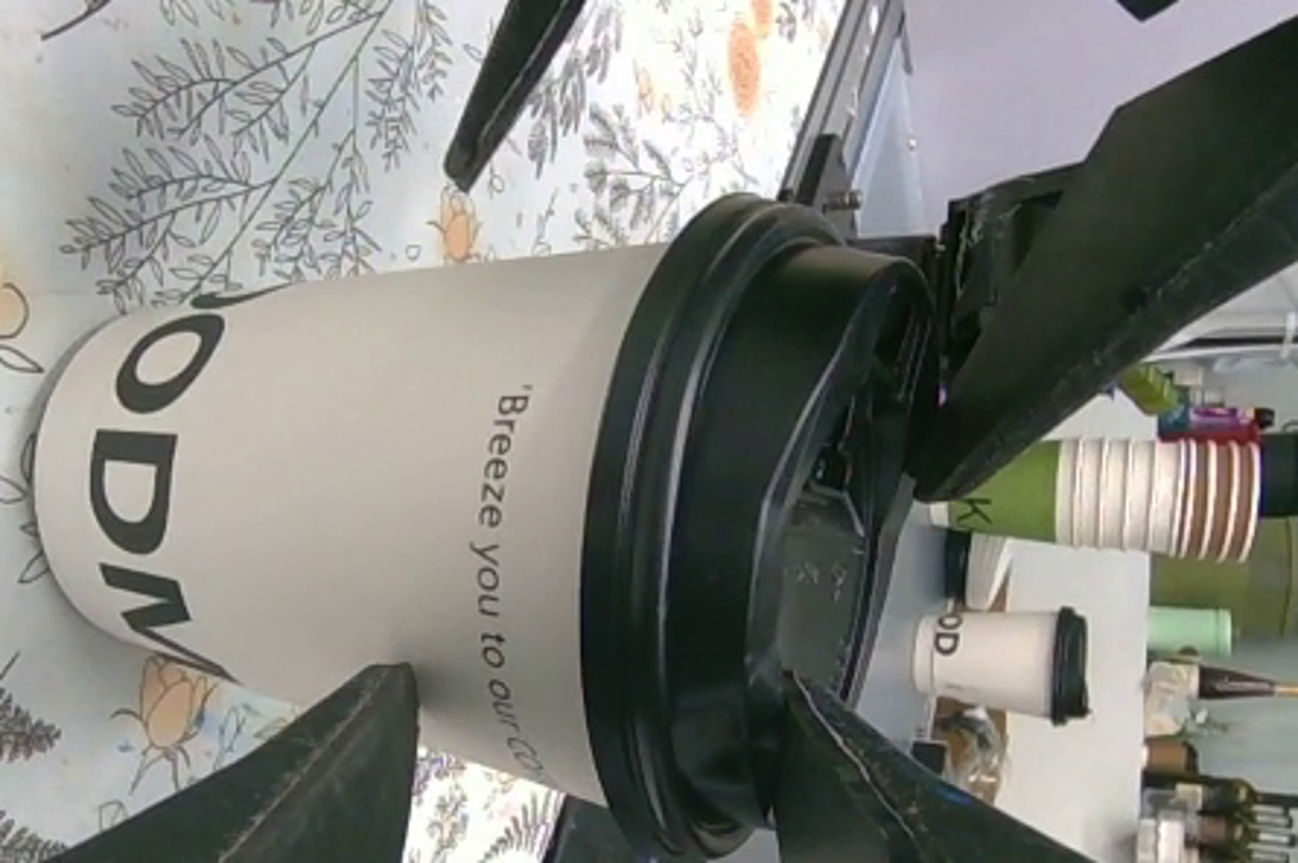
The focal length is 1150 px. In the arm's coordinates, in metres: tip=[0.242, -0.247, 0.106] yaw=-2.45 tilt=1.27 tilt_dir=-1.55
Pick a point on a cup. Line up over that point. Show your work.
Cup: pixel (363, 535)
Where the gripper would land: (209, 665)
Gap right in the image ≈ -0.016 m, ignoring height (the point only appears right of the landing spot because of the viewpoint)
Gap up in the image ≈ 0.021 m
Image right, in the arm's axes = (cos(yaw), sin(yaw)) = (cos(-2.45), sin(-2.45)) = (-0.770, -0.638)
Image up, in the arm's axes = (-sin(yaw), cos(yaw)) = (0.638, -0.770)
Move = gap right * image right + gap up * image up = -0.016 * (-0.770, -0.638) + 0.021 * (0.638, -0.770) = (0.026, -0.006) m
Goal = tip + move = (0.242, -0.247) + (0.026, -0.006) = (0.268, -0.253) m
Length of the move = sqrt(0.026^2 + (-0.006)^2) = 0.027 m
Already lined up (within 0.02 m)? 0.027 >= 0.02, so no
